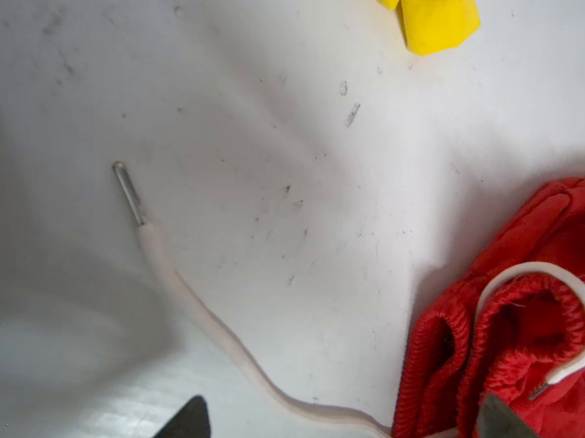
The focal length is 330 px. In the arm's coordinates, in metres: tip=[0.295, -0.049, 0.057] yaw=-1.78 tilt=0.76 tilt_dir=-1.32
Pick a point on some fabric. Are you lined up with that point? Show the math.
Fabric: at (534, 319)
Spot straight below the gripper: (260, 345)
Offset right in the image ≈ 0.122 m
Offset up in the image ≈ -0.007 m (measured in the arm's xy plane; from this camera angle, the point appears above the landing spot)
Image right, in the arm's axes = (cos(yaw), sin(yaw)) = (cos(-1.78), sin(-1.78)) = (-0.208, -0.978)
Image up, in the arm's axes = (-sin(yaw), cos(yaw)) = (0.978, -0.208)
Move = offset right × image right + offset up × image up = 0.122 × (-0.208, -0.978) + (-0.007) × (0.978, -0.208) = (-0.032, -0.118) m
New position = tip + move = (0.295, -0.049) + (-0.032, -0.118) = (0.263, -0.167) m
Distance to move = √((-0.032)² + (-0.118)²) = 0.122 m
Lined up (within 0.02 m)? 0.122 ≥ 0.02, so no
